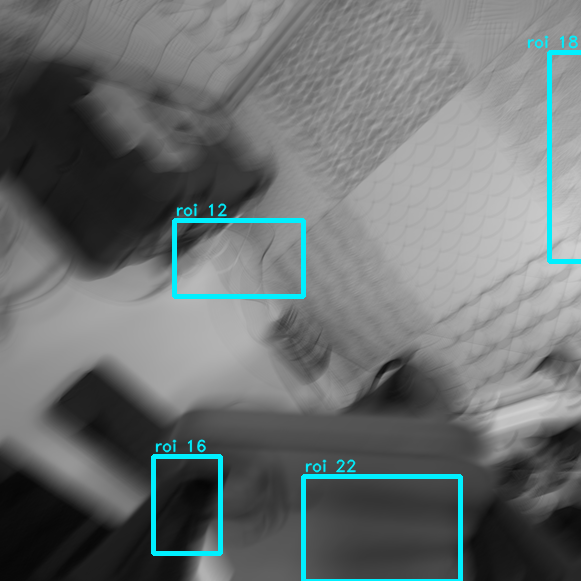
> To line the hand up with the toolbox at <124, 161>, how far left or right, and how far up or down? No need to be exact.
left 24 cm / up 4 cm
